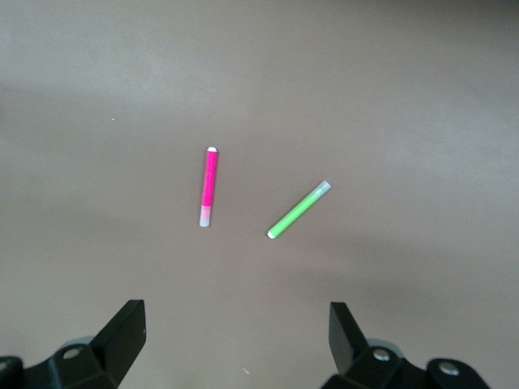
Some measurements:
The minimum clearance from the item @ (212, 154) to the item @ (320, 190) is 10 centimeters.
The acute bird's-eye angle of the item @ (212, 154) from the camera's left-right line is 82 deg.
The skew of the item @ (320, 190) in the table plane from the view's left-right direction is 44 deg.
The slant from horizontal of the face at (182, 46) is 0 deg.
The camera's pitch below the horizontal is 81 deg.
